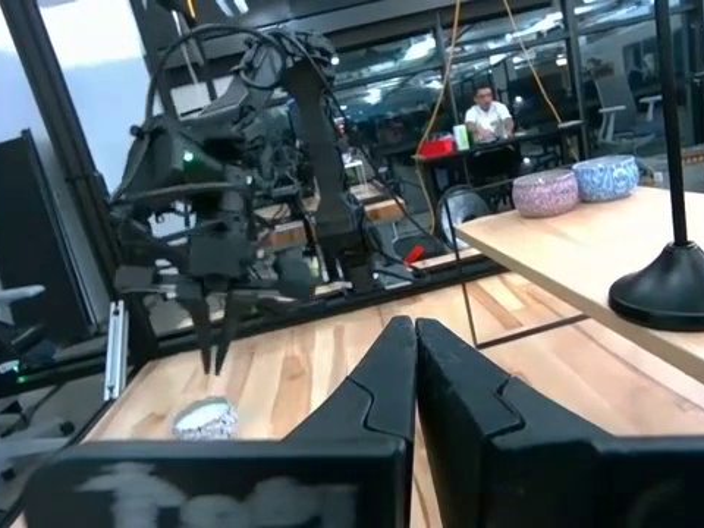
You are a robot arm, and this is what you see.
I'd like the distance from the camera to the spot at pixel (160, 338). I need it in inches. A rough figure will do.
Somewhere near 32 in.

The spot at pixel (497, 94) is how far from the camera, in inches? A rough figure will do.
Roughly 155 in from the viewpoint.

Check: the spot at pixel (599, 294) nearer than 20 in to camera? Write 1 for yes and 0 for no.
1

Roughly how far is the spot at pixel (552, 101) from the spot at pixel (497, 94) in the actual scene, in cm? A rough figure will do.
My estimate is 48 cm.

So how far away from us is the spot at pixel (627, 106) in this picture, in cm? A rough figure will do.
418 cm, roughly.

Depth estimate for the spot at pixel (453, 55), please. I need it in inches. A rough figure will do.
The spot at pixel (453, 55) sits about 153 in away.

